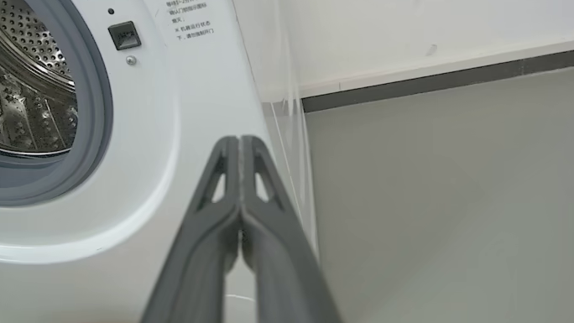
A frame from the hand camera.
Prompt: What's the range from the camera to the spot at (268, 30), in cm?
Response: about 49.5 cm

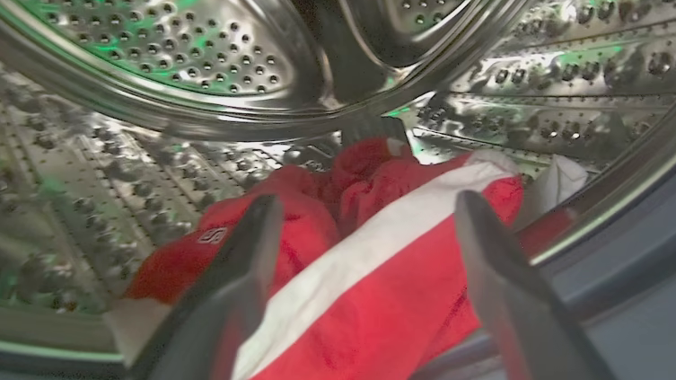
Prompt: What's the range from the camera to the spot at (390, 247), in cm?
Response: about 17.9 cm

